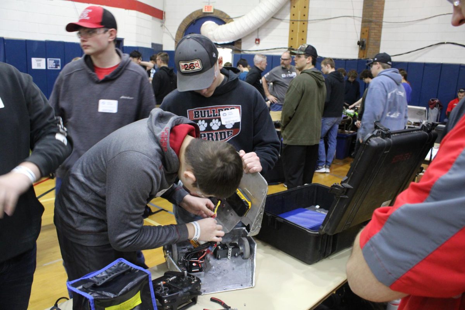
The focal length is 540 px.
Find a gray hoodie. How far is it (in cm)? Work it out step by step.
Location: (121, 186)
Edge pixels: (82, 244), (173, 114)
Span in the image = √((173 − 82)² + (244 − 114)²) = 159 px
Physical span ≈ 61.5 cm
Distance = focal length × physical span ÷ span in the image = 540 × 61.5 ÷ 159 = 208.9 cm
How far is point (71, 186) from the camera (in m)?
2.215
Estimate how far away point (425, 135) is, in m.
2.472
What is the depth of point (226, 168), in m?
2.007
